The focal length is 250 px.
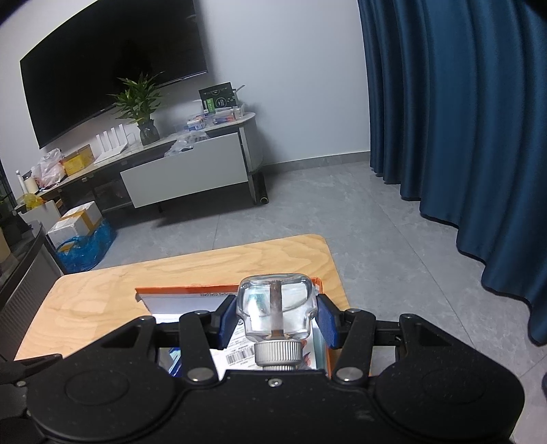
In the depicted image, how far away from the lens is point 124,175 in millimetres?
989

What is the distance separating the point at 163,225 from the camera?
1267 millimetres

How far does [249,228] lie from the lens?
1114 mm

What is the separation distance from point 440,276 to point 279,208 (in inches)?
30.58

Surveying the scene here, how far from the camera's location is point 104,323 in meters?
0.294

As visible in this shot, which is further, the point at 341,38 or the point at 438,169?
the point at 341,38

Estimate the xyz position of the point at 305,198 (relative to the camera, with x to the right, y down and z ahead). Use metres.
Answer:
(0.147, -0.205, 1.250)

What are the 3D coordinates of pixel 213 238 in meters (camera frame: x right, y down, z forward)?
(-0.276, -0.009, 1.099)

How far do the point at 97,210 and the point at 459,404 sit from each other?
1508 mm

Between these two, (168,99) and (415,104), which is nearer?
(415,104)

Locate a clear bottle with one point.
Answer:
[275,307]

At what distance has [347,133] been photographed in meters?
1.399

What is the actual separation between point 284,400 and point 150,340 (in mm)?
50

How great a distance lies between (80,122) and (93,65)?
37.4 centimetres

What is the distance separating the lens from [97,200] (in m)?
1.156

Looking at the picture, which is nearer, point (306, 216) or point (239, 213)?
point (306, 216)

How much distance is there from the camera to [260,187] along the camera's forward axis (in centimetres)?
132.0

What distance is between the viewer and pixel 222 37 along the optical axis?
102.7cm
